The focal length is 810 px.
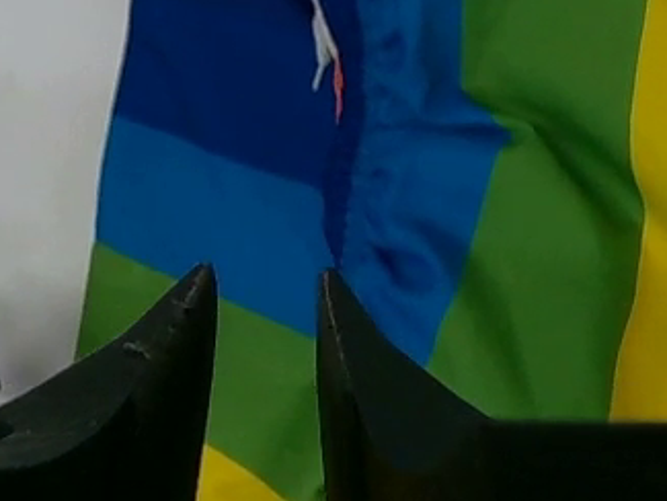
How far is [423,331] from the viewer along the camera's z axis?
1.004 ft

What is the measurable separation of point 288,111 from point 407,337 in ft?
0.439

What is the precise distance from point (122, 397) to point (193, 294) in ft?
0.144

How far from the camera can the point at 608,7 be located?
10.85 inches

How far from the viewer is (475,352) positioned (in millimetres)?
299

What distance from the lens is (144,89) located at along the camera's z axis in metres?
0.411

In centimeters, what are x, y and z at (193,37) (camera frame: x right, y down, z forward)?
(-7.0, -10.7, 39.5)

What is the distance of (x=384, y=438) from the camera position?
7.7 centimetres

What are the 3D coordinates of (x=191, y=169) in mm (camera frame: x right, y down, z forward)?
(-72, -41, 405)

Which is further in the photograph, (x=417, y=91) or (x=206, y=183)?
(x=206, y=183)

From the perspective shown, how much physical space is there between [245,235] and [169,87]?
0.283ft

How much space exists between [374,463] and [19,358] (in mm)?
446

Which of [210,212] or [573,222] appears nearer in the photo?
[573,222]

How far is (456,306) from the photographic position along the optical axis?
301mm

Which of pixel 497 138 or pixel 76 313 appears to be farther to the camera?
pixel 76 313

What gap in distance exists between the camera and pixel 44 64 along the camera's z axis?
1.477 feet

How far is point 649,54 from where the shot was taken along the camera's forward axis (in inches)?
10.66

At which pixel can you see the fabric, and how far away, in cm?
[524, 107], 29.4 cm
